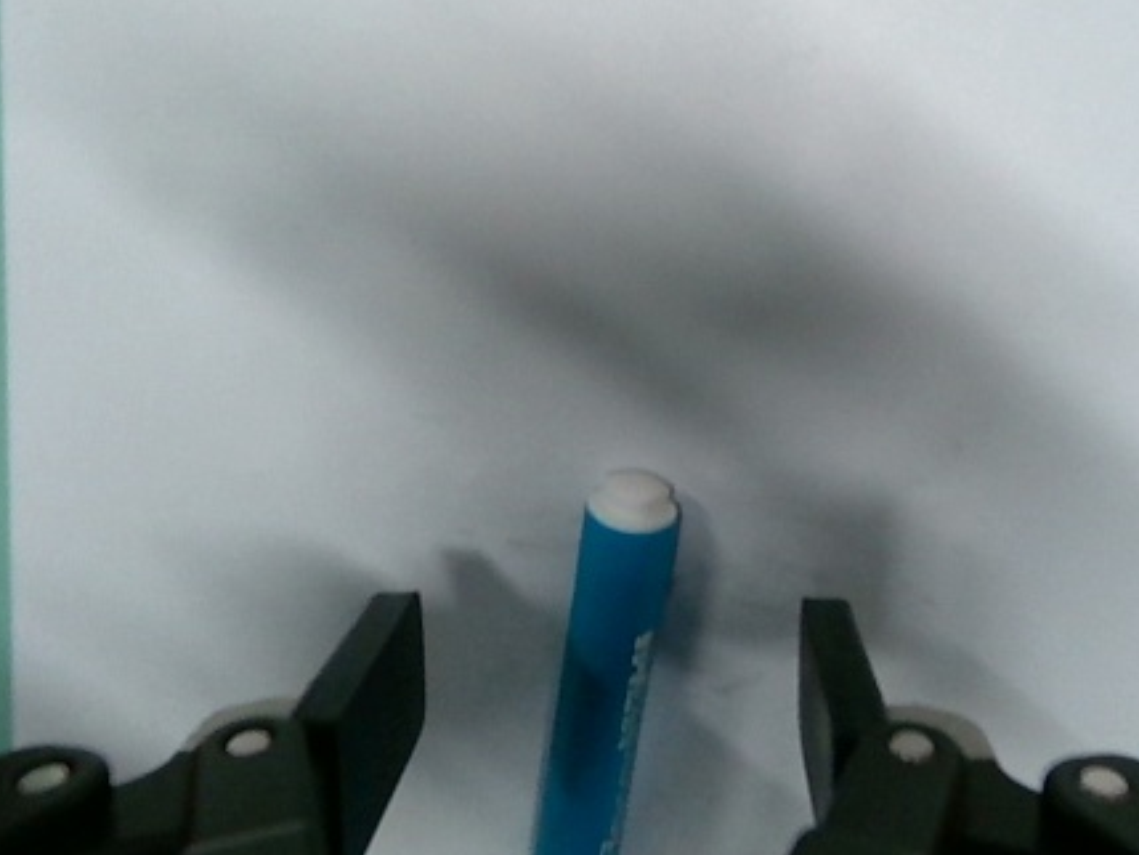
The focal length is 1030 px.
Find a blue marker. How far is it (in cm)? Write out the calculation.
Location: (609, 697)
Edges: (558, 687), (642, 700)
Size in pixels = sqrt((642 - 558)^2 + (700 - 687)^2) = 85 px
Real size: about 1.5 cm
Depth = focal length * real size / size in pixels = 1030 * 1.5 / 85 = 18.2 cm
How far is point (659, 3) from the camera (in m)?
0.166
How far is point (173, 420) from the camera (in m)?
0.181
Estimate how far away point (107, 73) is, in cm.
17.2
